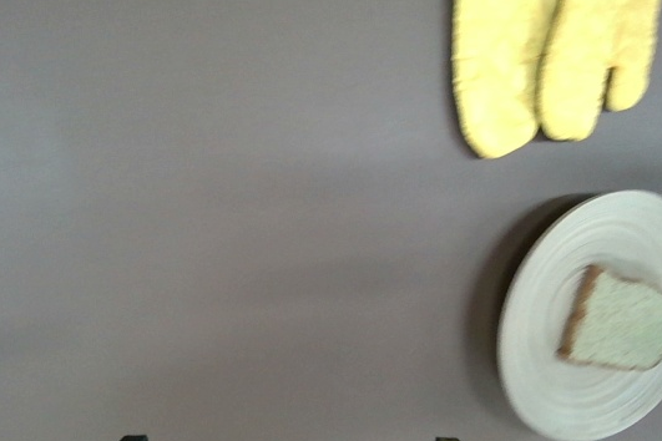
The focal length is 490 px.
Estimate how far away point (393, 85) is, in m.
0.45
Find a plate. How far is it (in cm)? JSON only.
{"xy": [539, 389], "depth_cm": 57.1}
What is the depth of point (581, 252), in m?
0.55
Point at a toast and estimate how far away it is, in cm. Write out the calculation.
Position in the image: (621, 330)
Endpoints: (607, 366), (637, 281)
Apparent span = √((637 - 607)² + (366 - 281)²) = 90 px
True span ≈ 11.2 cm
Depth = focal length · true span / apparent span = 490 · 11.2 / 90 = 61.0 cm
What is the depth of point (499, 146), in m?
0.48
